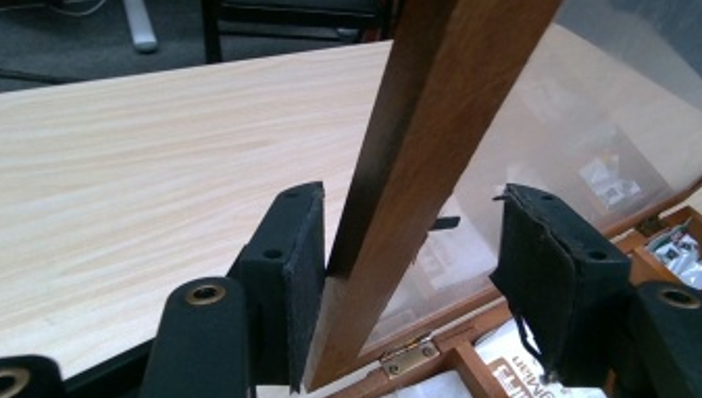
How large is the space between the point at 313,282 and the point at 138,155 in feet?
0.86

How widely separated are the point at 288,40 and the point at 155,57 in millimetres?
438

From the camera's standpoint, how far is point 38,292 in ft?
0.76

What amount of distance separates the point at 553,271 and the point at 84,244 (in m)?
0.25

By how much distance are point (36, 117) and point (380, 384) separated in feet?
0.99

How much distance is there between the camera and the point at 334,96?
1.284 ft

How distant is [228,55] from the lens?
4.860 ft

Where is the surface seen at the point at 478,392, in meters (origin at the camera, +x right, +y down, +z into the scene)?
(0.050, 0.076, 0.174)

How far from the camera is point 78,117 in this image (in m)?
0.33

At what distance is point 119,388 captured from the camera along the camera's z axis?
0.216ft

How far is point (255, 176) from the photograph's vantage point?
0.31 metres

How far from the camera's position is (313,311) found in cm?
9.0

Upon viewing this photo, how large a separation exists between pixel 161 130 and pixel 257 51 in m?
1.29

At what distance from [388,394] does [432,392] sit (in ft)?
0.06

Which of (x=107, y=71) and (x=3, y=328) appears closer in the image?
(x=3, y=328)

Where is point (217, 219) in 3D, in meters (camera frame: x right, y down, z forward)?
(-0.080, 0.013, 0.279)

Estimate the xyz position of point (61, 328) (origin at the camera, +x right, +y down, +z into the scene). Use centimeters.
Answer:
(-13.6, 6.1, 22.1)

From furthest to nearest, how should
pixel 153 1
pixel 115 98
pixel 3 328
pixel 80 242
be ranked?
pixel 153 1 > pixel 115 98 > pixel 80 242 > pixel 3 328

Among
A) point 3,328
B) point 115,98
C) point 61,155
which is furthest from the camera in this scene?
point 115,98

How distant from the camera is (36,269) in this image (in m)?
0.24

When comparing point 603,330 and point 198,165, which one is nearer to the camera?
point 603,330

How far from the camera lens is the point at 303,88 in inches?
15.49

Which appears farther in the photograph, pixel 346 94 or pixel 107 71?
pixel 107 71
